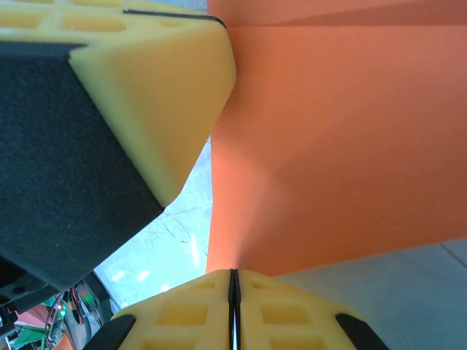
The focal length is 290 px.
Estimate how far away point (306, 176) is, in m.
0.07
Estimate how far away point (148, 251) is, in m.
0.16
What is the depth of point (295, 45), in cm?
6.2
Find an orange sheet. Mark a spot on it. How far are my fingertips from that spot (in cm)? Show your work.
Where the fingertips would meet: pixel (234, 284), depth ≈ 9.3 cm
Orange sheet: pixel (339, 142), depth ≈ 6.3 cm
Forward = object depth - fingertip depth = 6.3 - 9.3 = -3.0 cm
Right of the fingertips ≈ 2.2 cm
Down from the fingertips ≈ -4.2 cm
Total distance = sqrt(forward^2 + right^2 + down^2) = sqrt((-3.0)^2 + 2.2^2 + (-4.2)^2) = 5.6 cm
